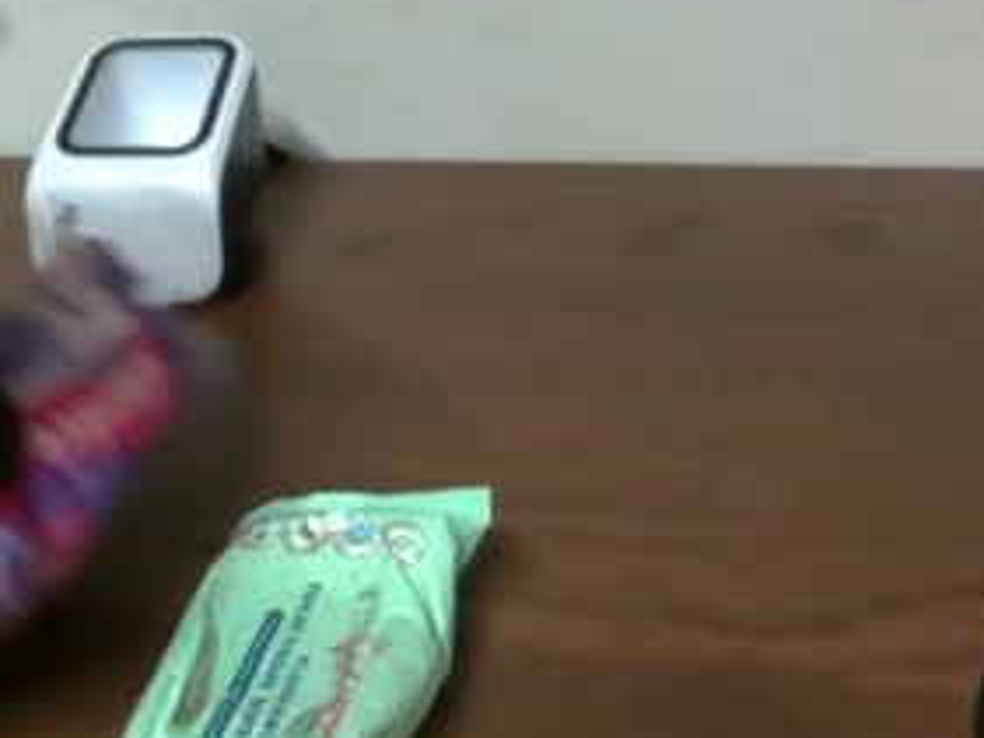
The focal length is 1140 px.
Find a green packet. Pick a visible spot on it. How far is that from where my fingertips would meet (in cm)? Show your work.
Where the fingertips would meet: at (379, 737), depth ≈ 9.5 cm
Green packet: at (302, 669), depth ≈ 28.0 cm
Ahead = object depth - fingertip depth = 28.0 - 9.5 = 18.5 cm
Right of the fingertips ≈ -1.9 cm
Down from the fingertips ≈ 5.1 cm
Straight-line distance = sqrt(ahead^2 + right^2 + down^2) = sqrt(18.5^2 + (-1.9)^2 + 5.1^2) = 19.3 cm
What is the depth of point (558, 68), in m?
0.577
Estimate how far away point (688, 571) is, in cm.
34.2
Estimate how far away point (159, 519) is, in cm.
38.0
